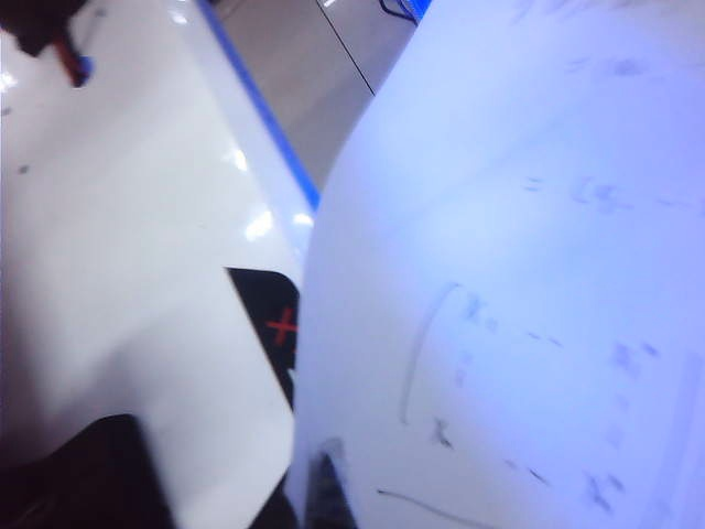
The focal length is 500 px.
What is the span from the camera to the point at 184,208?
0.277 m

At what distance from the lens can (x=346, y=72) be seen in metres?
1.065

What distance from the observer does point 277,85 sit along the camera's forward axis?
1136 millimetres

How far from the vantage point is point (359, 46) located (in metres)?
1.062

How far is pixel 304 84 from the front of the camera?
1.106 meters

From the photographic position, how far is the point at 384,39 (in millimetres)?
1036

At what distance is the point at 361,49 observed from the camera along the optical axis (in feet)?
3.471

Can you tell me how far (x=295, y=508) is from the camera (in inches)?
3.15
